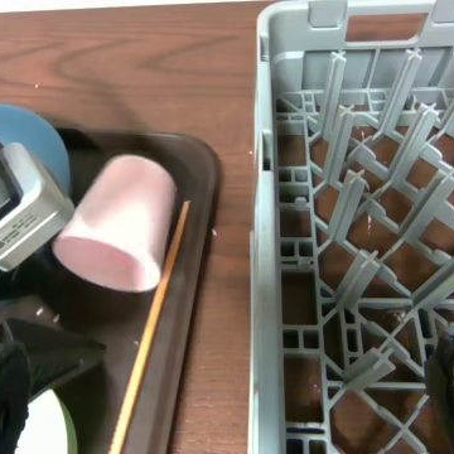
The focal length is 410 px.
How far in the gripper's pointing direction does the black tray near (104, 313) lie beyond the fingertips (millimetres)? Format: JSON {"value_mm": 180}
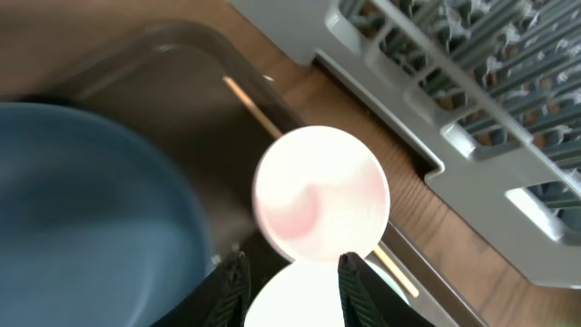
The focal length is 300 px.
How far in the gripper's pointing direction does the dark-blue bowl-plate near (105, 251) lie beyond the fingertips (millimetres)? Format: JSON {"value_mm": 79}
